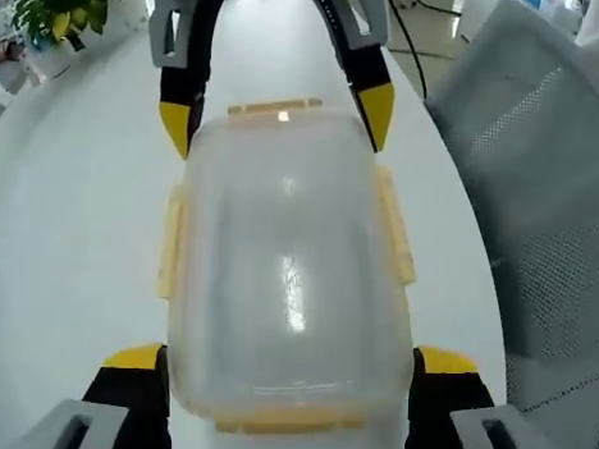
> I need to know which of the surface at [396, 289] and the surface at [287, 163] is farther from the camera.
The surface at [287, 163] is farther.
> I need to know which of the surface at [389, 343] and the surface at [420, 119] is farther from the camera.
The surface at [420, 119] is farther.
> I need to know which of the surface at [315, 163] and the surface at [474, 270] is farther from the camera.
The surface at [474, 270] is farther.
